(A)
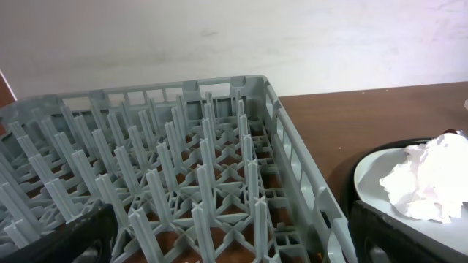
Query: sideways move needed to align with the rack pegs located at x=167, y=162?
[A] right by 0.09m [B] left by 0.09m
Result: B
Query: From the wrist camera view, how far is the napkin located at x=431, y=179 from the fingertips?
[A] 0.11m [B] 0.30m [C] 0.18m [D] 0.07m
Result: B
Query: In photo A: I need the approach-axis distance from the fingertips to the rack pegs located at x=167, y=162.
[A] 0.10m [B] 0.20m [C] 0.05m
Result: B
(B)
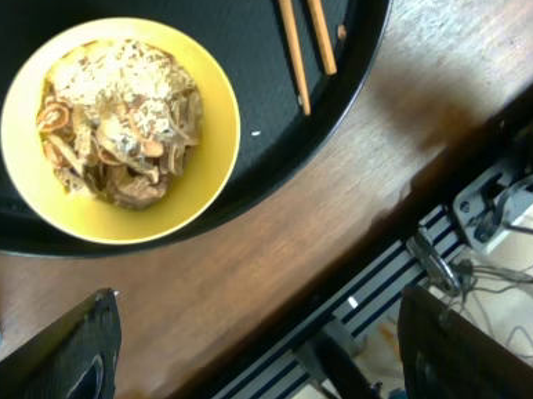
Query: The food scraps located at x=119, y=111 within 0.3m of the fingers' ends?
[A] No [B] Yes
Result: B
